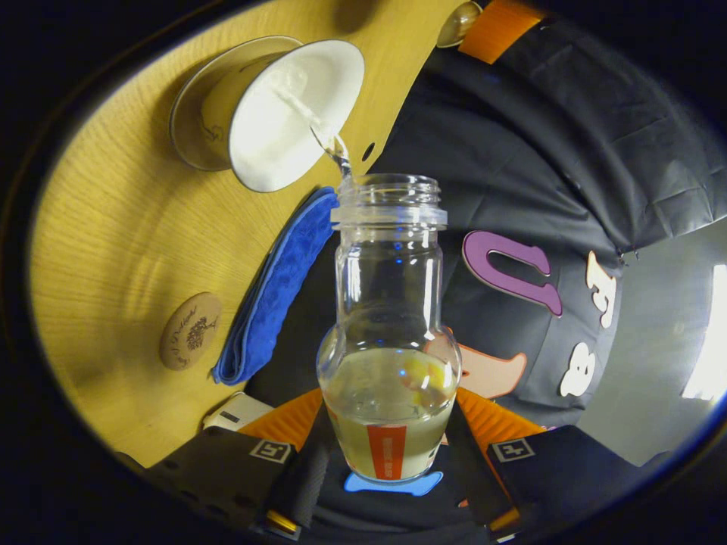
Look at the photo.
Tell me which of the surface at x=559, y=238 and the bottle at x=388, y=333 is more distant from the lens. That's the surface at x=559, y=238.
I'd like the distance from the camera to the surface at x=482, y=284. Its depth is about 54.6 cm.
Estimate the camera's range to the surface at x=372, y=409. The surface at x=372, y=409 sits about 7.9 cm away.
Please tell me the depth of the surface at x=379, y=408 as seen from the camera. The camera is 7.8 cm from the surface at x=379, y=408.
Give the depth of the surface at x=376, y=298 relative to the camera. Depth: 8.5 cm.
Tell me the distance between the camera and the surface at x=514, y=172. It's about 55.5 cm away.
